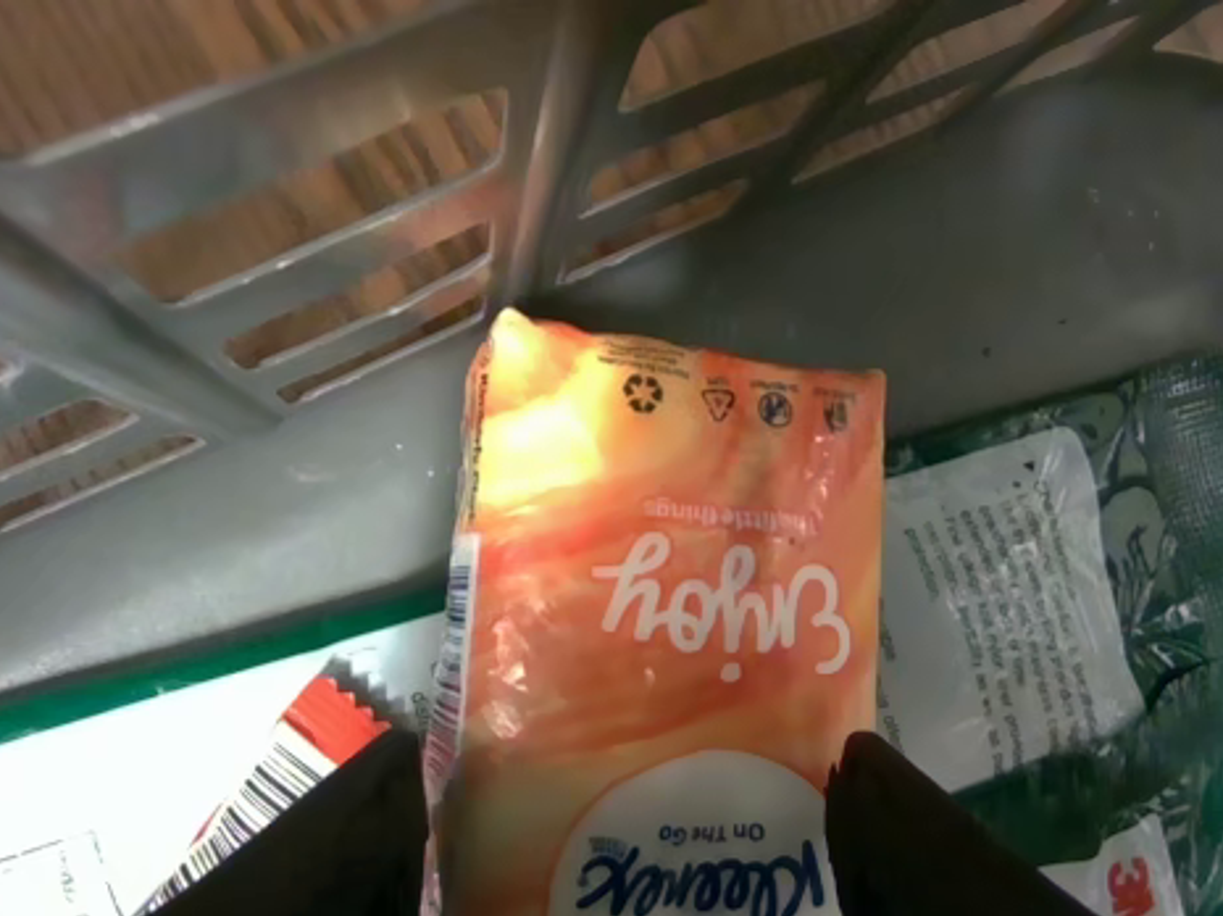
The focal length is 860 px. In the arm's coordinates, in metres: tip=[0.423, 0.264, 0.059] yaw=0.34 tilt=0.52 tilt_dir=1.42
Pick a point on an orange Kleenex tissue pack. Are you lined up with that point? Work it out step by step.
Orange Kleenex tissue pack: at (656, 606)
Spot straight below the gripper: (610, 777)
Offset right in the image ≈ 0.004 m
Offset up in the image ≈ 0.019 m
Image right, in the arm's axes = (cos(yaw), sin(yaw)) = (cos(0.34), sin(0.34)) = (0.943, 0.333)
Image up, in the arm's axes = (-sin(yaw), cos(yaw)) = (-0.333, 0.943)
Move = offset right · image right + offset up · image up = 0.004 · (0.943, 0.333) + 0.019 · (-0.333, 0.943) = (-0.003, 0.019) m
Target = tip + move = (0.423, 0.264) + (-0.003, 0.019) = (0.420, 0.283) m
Distance to move = √((-0.003)² + 0.019²) = 0.019 m
Lined up (within 0.02 m)? 0.019 < 0.02, so yes
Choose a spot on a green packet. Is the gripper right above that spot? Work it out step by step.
Green packet: at (1208, 633)
Spot straight below the gripper: (610, 777)
Offset right in the image ≈ 0.118 m
Offset up in the image ≈ 0.006 m
Image right, in the arm's axes = (cos(yaw), sin(yaw)) = (cos(0.34), sin(0.34)) = (0.943, 0.333)
Image up, in the arm's axes = (-sin(yaw), cos(yaw)) = (-0.333, 0.943)
Move = offset right · image right + offset up · image up = 0.118 · (0.943, 0.333) + 0.006 · (-0.333, 0.943) = (0.109, 0.045) m
Target = tip + move = (0.423, 0.264) + (0.109, 0.045) = (0.532, 0.309) m
Distance to move = √(0.109² + 0.045²) = 0.118 m
Lined up (within 0.02 m)? 0.118 ≥ 0.02, so no
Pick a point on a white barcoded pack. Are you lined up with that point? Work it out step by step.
White barcoded pack: at (9, 830)
Spot straight below the gripper: (610, 777)
Offset right in the image ≈ -0.069 m
Offset up in the image ≈ -0.012 m
Image right, in the arm's axes = (cos(yaw), sin(yaw)) = (cos(0.34), sin(0.34)) = (0.943, 0.333)
Image up, in the arm's axes = (-sin(yaw), cos(yaw)) = (-0.333, 0.943)
Move = offset right · image right + offset up · image up = -0.069 · (0.943, 0.333) + (-0.012) · (-0.333, 0.943) = (-0.061, -0.034) m
Target = tip + move = (0.423, 0.264) + (-0.061, -0.034) = (0.362, 0.230) m
Distance to move = √((-0.061)² + (-0.034)²) = 0.070 m
Lined up (within 0.02 m)? 0.070 ≥ 0.02, so no
